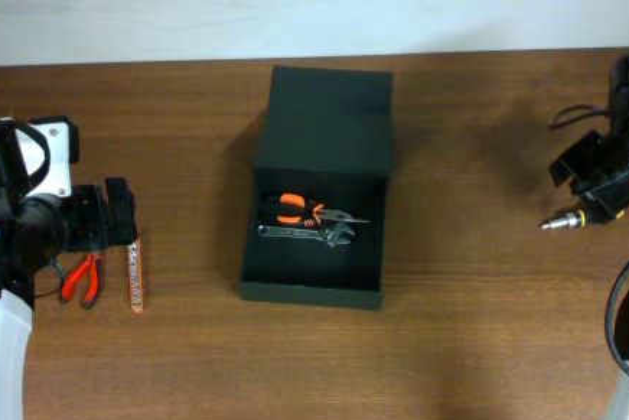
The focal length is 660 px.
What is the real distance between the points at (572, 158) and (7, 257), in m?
0.673
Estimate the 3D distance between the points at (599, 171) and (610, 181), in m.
0.019
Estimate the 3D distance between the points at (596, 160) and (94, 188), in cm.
57.6
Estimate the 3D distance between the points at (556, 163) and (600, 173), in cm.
7.9
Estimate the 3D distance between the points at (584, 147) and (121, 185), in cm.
57.5
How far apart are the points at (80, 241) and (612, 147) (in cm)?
59.1
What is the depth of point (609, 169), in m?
0.788
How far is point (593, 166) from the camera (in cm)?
80.4
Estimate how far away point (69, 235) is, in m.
0.620
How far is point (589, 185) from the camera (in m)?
0.831
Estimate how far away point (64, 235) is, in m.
0.606
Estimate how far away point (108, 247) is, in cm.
65.3
